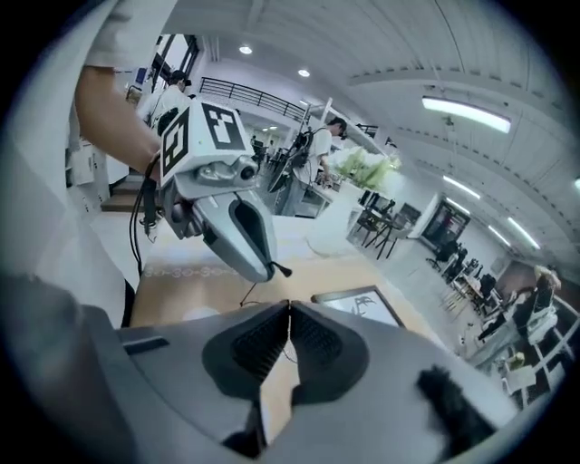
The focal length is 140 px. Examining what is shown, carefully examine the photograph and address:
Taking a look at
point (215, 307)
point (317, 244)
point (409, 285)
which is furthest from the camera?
point (409, 285)

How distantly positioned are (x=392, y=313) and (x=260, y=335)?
0.347 m

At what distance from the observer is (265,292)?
0.753 ft

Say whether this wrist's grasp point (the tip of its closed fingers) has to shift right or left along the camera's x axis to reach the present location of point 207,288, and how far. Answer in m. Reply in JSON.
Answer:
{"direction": "left", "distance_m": 0.134}

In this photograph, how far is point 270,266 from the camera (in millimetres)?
111

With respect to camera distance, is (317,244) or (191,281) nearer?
(191,281)

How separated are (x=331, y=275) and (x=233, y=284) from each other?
22.6 centimetres

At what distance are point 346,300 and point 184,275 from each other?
31.3cm

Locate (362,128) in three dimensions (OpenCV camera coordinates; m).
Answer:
(1.960, -3.028, 3.111)

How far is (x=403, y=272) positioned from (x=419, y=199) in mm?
3319

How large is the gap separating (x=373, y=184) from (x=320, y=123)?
77.70 inches

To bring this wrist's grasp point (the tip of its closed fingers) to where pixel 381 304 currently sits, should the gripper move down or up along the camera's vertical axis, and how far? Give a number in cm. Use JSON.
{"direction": "down", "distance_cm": 12.1}

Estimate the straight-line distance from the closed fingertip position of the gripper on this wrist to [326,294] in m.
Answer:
0.178

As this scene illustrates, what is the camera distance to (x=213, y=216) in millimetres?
87

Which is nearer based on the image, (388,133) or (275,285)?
(275,285)

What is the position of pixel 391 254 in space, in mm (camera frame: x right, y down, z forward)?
(2232, 489, 2731)

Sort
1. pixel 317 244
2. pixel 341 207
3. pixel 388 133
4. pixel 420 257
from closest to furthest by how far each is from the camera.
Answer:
pixel 341 207 → pixel 317 244 → pixel 388 133 → pixel 420 257

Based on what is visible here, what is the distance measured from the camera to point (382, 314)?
249mm

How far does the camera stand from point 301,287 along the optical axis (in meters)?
0.265

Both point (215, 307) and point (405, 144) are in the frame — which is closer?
point (215, 307)

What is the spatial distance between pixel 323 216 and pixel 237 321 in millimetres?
333

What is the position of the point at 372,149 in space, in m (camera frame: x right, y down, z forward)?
(1.652, -1.762, 2.353)

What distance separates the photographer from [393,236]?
2159mm

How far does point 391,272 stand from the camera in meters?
2.093

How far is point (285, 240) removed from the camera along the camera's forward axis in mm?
384

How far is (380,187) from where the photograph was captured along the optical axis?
280 mm

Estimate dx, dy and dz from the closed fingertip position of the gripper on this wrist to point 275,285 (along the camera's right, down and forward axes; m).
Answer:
(-0.029, 0.048, 0.141)
